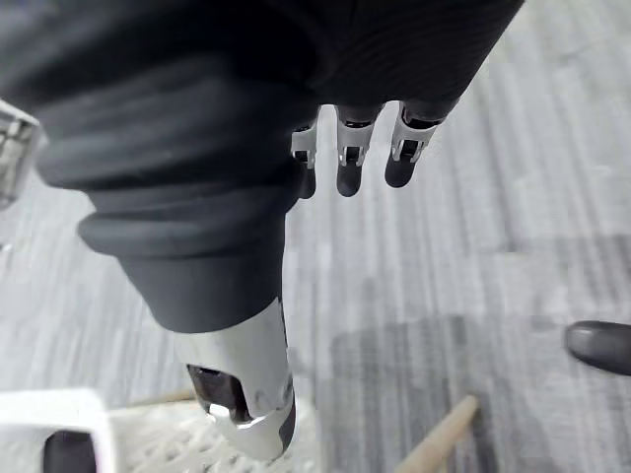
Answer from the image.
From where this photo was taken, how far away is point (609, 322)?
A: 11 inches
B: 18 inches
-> B
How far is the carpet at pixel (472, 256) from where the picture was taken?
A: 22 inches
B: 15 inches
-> A
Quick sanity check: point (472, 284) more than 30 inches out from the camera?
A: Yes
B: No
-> B
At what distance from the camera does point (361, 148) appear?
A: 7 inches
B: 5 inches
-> A
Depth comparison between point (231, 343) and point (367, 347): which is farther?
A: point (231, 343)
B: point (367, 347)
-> B
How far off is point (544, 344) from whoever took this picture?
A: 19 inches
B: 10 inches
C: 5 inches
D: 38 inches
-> A
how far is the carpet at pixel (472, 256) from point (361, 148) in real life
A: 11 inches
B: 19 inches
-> B
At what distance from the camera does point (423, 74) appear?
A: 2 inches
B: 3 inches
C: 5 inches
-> B
